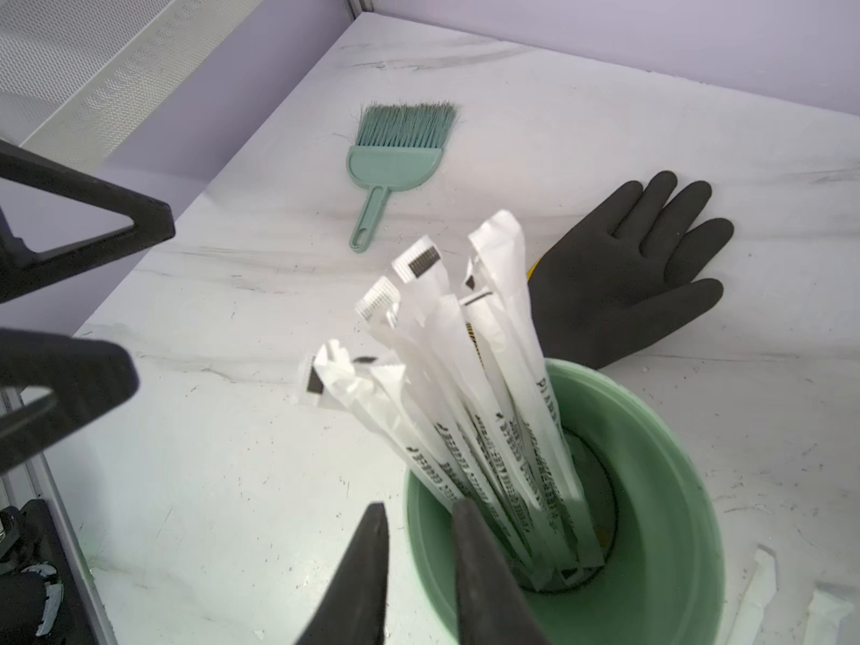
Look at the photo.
Along its own axes, the gripper should go toward the green hand brush by 2.7 cm to the left and 5.7 cm up.
Seen from the camera, the green hand brush lies at a depth of 42.3 cm.
